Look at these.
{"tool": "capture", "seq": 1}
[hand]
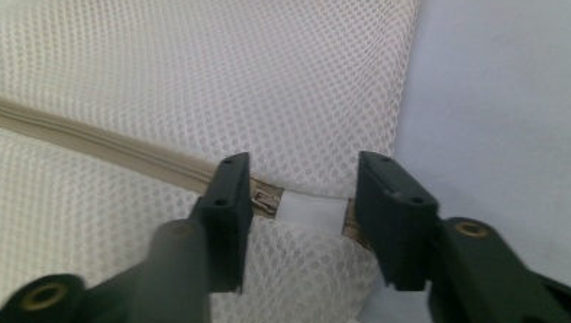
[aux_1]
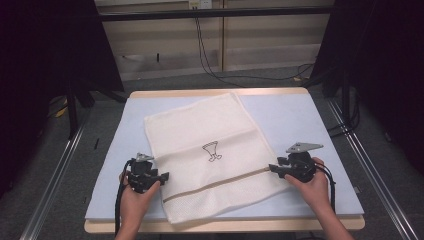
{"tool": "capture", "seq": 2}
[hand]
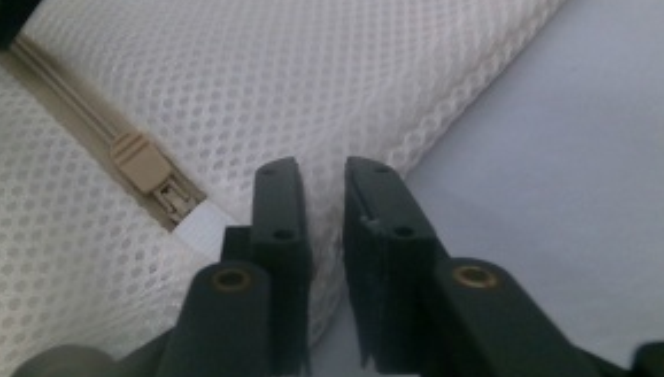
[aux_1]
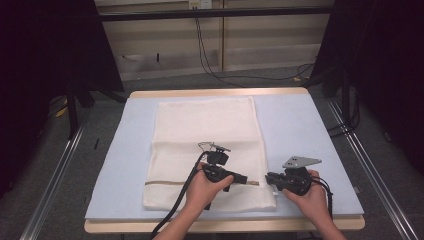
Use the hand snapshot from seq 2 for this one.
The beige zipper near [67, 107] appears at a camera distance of 0.12 m.
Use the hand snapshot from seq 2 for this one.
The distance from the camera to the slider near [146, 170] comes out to 0.11 m.
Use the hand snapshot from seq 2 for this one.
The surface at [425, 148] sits 0.11 m from the camera.
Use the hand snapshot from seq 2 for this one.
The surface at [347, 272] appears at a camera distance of 0.09 m.
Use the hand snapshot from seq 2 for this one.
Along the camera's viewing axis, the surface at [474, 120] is 0.12 m out.
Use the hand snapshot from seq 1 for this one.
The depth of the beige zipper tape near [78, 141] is 0.14 m.
